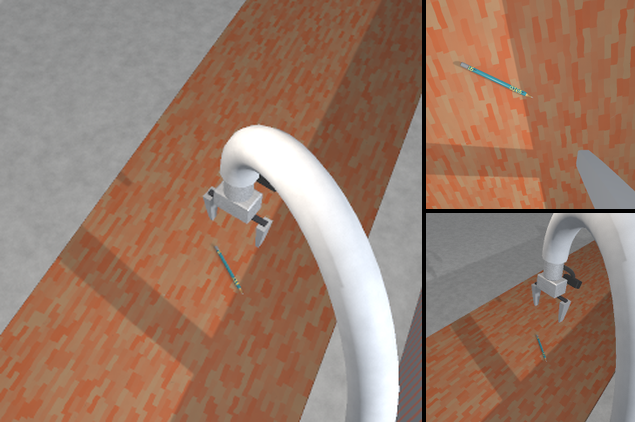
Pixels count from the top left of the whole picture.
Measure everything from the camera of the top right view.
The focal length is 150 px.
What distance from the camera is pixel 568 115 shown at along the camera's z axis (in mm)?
307

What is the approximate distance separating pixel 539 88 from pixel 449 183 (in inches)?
12.18

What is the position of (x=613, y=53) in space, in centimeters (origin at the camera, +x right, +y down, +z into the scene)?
(13.3, -8.4, 26.6)

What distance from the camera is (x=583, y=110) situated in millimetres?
306

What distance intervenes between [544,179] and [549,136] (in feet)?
0.397

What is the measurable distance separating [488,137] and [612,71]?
25.9 cm

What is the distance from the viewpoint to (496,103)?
0.278 metres

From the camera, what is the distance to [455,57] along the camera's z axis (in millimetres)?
235

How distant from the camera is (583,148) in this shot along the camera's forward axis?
345 mm

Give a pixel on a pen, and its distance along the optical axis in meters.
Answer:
[494,79], 0.252 meters

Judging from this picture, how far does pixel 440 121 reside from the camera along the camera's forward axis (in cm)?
28.0

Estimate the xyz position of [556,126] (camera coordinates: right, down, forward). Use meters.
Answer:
(0.049, 0.042, 0.314)

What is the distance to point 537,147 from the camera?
332mm

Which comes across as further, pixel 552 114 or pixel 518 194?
pixel 518 194

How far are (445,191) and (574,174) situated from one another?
0.312 m

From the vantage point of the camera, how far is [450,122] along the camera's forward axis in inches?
11.16
